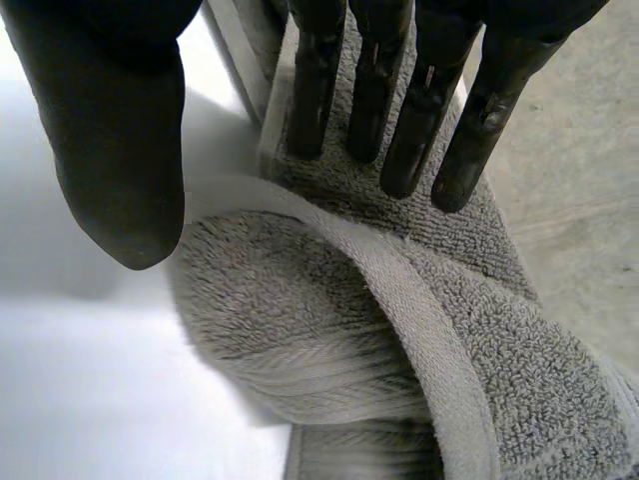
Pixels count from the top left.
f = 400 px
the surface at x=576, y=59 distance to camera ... 0.656 meters
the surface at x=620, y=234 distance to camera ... 0.564 meters
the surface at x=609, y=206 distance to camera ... 0.580 meters
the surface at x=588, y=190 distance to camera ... 0.602 meters
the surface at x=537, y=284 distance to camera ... 0.617 meters
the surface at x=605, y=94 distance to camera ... 0.617 meters
